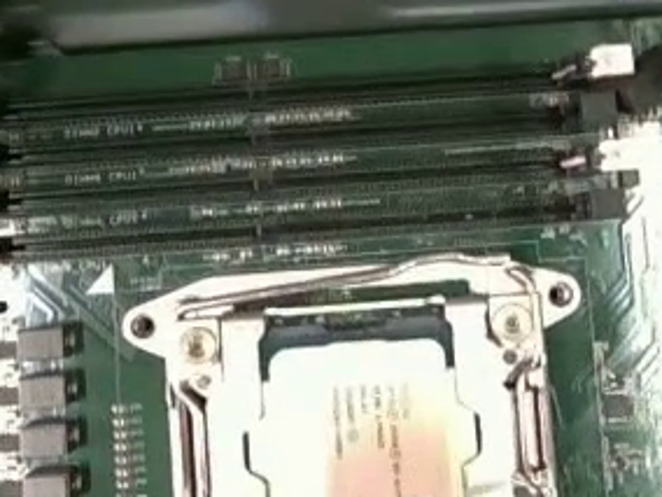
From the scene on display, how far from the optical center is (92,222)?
21.1cm

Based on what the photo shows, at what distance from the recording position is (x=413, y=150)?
0.209 meters

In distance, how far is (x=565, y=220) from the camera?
209 millimetres

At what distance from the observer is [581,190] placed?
203mm

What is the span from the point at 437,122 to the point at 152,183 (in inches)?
2.59

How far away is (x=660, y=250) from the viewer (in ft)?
0.687

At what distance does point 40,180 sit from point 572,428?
0.132m

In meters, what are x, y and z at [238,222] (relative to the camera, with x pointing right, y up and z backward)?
(-0.021, 0.006, -0.209)

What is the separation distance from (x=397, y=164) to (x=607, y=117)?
0.155 ft

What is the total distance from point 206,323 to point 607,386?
0.091 metres

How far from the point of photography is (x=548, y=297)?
8.25 inches

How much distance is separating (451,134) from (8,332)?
0.109 meters

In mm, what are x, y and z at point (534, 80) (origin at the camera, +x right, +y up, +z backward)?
(47, 39, -207)

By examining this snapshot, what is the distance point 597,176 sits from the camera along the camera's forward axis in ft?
0.647

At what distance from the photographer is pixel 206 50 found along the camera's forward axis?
0.212 meters

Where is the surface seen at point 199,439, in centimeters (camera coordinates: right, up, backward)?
(-2.8, -4.1, -20.5)

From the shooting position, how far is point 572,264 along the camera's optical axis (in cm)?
21.0

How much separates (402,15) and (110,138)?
0.072 meters
